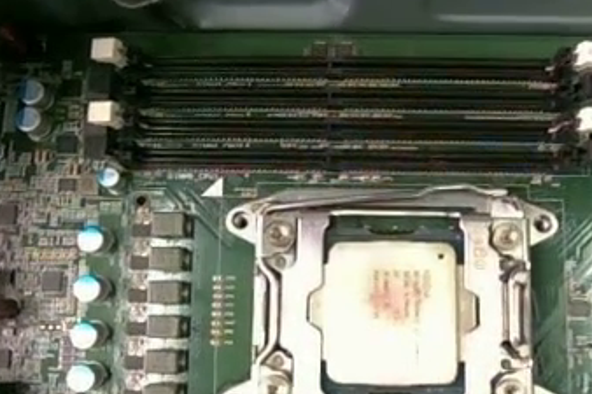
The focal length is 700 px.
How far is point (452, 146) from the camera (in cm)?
21.9
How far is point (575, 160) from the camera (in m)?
0.21
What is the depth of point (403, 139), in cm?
22.0
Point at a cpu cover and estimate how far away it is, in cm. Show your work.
Location: (284, 310)
Opposite edges: (253, 317), (529, 312)
Span in pixels = √((529 − 253)² + (317 − 312)²) = 276 px
Real span ≈ 8.3 cm
Distance = focal length × real span ÷ span in pixels = 700 × 8.3 ÷ 276 = 21.1 cm
